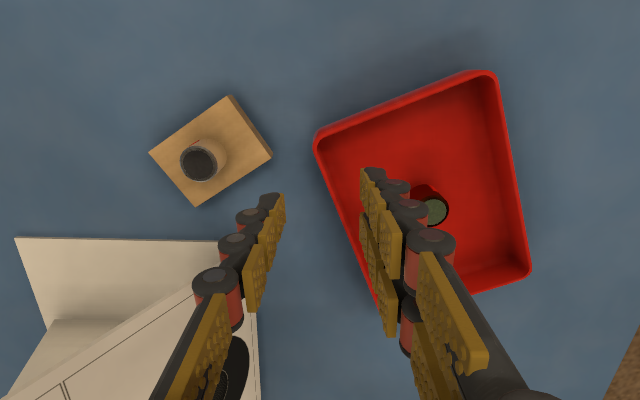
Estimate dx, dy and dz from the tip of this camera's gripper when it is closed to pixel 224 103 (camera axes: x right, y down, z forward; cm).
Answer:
(-6.4, -7.5, 4.9)

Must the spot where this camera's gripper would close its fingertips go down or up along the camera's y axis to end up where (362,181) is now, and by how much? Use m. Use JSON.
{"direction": "up", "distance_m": 0.021}

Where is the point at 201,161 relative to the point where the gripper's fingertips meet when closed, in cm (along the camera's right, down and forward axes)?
(-7.5, -3.5, 3.8)

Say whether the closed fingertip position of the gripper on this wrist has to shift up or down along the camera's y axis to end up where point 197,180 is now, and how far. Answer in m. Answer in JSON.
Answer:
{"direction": "up", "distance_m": 0.024}

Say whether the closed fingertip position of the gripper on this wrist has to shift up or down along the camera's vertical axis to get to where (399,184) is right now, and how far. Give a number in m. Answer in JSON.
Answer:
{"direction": "up", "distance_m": 0.018}

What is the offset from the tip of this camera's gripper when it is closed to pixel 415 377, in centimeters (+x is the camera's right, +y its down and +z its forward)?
(2.9, 4.4, -6.6)

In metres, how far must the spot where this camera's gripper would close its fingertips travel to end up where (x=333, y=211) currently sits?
0.094

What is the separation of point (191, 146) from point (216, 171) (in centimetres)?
2.1

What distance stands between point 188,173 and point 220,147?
0.028 meters

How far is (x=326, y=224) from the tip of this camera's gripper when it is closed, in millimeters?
98

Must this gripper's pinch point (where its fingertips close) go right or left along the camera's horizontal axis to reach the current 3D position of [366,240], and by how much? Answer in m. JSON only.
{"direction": "right", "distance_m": 0.023}

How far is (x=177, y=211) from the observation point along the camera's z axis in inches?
10.29

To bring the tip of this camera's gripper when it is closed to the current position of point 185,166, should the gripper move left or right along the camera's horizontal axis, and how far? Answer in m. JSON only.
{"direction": "left", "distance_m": 0.086}

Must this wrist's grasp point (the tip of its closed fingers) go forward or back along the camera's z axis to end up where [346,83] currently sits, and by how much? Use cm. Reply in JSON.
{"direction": "forward", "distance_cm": 5.7}

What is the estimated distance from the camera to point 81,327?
0.948 feet

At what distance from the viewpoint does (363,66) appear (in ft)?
0.728

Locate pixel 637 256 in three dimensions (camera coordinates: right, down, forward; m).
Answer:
(0.267, 0.048, 0.278)

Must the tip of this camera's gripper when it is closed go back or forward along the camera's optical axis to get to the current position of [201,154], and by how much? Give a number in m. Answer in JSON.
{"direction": "forward", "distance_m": 0.036}

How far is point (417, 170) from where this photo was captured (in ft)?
0.804

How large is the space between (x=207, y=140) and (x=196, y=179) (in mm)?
28
